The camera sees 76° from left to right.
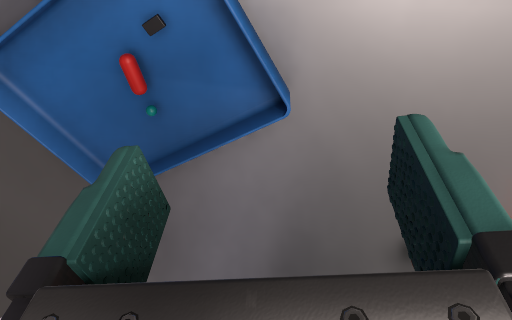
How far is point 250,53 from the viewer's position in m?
0.261

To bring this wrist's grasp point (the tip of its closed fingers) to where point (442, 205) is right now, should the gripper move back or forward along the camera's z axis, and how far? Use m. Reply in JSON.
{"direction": "back", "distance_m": 0.051}

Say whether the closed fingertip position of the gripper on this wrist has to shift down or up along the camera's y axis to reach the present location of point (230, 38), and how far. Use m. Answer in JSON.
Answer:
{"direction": "up", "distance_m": 0.098}

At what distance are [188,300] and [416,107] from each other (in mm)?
281

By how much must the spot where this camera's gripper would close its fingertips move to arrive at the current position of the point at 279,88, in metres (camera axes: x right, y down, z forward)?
(0.014, -0.058, 0.119)

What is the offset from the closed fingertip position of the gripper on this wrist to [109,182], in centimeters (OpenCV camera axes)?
(-5.5, 0.4, -2.0)

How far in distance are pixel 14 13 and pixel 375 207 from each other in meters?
0.386

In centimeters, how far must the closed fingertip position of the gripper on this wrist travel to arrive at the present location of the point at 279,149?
19.7

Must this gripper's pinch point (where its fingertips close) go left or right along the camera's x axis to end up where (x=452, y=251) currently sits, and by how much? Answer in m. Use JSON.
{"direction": "right", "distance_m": 0.042}

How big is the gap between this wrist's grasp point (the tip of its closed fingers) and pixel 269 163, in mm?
209

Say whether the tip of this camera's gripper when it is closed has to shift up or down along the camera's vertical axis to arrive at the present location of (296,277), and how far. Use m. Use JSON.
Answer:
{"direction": "down", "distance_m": 0.020}

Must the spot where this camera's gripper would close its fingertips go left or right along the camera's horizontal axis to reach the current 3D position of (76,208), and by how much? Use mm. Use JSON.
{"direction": "left", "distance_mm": 61}

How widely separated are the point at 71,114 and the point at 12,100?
47 mm

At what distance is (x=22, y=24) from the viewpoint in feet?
0.752

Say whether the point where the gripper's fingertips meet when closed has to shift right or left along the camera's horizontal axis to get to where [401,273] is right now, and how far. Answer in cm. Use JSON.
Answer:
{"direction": "right", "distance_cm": 2.3}

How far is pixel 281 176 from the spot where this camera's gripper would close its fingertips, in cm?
22.1

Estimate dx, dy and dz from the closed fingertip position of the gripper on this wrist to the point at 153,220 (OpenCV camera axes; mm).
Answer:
(-46, 21, 0)

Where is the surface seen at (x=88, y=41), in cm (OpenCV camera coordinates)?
(-13.5, -9.5, 26.2)

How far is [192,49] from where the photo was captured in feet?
0.857

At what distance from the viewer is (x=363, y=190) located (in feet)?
1.173
